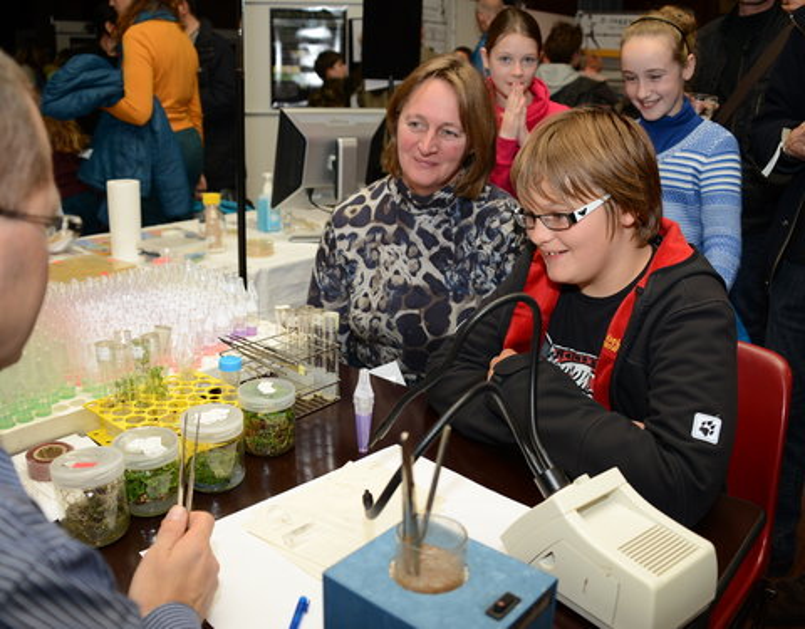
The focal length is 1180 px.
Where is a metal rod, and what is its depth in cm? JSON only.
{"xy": [435, 482], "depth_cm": 107.8}
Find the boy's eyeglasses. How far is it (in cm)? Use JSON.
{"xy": [559, 217], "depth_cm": 158.1}
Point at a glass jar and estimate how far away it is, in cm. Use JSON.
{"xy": [91, 493], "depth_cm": 130.0}
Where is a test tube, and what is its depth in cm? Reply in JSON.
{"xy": [331, 353], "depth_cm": 166.0}
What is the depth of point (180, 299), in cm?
179.5
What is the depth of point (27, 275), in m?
1.05
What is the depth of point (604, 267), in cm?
162.9
